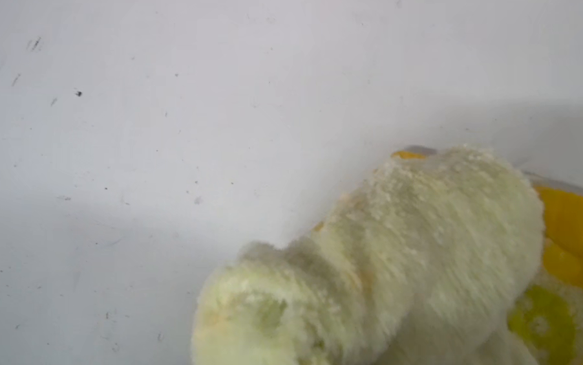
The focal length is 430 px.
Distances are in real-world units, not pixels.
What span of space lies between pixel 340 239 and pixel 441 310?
0.03m

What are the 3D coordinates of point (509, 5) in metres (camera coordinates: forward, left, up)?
(0.238, -0.128, 0.096)

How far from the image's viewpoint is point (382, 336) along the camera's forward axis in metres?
0.09

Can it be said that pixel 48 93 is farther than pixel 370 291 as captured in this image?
Yes

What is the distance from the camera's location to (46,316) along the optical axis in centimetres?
27.2

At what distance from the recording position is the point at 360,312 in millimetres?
84

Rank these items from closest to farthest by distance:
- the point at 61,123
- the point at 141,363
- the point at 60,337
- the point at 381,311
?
the point at 381,311, the point at 141,363, the point at 60,337, the point at 61,123

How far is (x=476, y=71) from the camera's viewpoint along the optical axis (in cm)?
23.0

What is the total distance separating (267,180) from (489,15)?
158 mm

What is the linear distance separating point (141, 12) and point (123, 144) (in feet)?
0.41

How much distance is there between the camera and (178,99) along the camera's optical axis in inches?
12.00

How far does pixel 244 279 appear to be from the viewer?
8.8cm

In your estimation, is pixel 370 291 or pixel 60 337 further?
pixel 60 337

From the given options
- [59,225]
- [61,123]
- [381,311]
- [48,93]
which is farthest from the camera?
[48,93]

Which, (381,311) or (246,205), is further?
(246,205)

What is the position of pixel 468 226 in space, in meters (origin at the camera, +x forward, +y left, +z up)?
(0.100, -0.041, -0.009)

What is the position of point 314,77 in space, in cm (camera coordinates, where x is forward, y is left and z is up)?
(26.9, -1.5, 6.2)

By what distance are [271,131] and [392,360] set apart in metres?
0.19

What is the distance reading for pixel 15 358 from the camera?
0.27 meters

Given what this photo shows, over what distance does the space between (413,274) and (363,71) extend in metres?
0.18

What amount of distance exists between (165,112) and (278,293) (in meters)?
0.24

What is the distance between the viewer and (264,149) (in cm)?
26.1

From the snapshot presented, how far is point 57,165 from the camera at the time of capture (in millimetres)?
322
